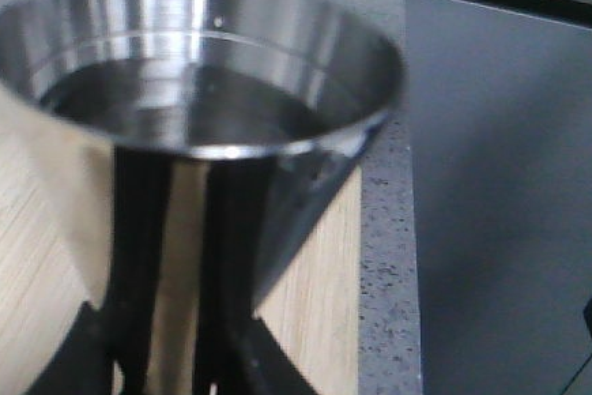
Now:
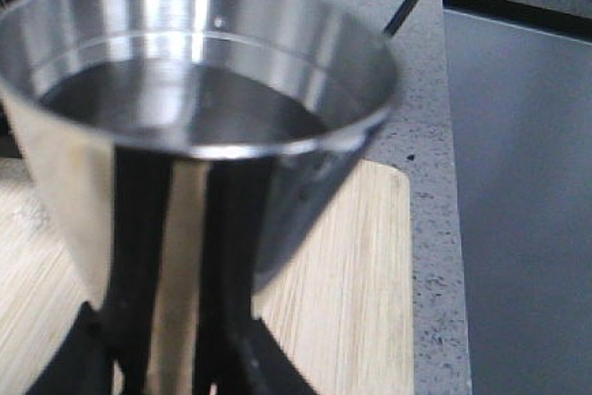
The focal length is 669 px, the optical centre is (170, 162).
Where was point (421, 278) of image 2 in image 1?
[372, 268]
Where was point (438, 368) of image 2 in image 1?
[388, 361]
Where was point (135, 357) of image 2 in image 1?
on the gripper
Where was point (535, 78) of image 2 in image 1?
[499, 57]
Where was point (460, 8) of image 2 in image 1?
out of view
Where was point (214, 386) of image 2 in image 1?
on the gripper
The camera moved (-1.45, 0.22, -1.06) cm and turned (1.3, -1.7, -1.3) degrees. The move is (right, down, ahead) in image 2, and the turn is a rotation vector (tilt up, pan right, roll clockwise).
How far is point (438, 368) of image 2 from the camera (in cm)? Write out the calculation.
In image 1: (388, 361)
Lens distortion: small
With the camera's turn undone = (388, 361) rotated by (-1.3, 1.7, 1.3) degrees = (407, 385)
Shift in x = 407 − 438 = -31 px
Pixels from centre = 407 − 170 = 237 px
Depth = (focal length × move right − pixels from centre × move ahead) / shift = (669 × (-1.45) − 237 × (-1.06)) / (-31) = (-970.05 − (-251.22)) / (-31) = -718.83 / (-31) = 23.2 cm
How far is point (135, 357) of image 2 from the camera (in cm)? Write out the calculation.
In image 1: it moves with the camera, so can't triangulate
Estimated depth ≈ 8.9 cm
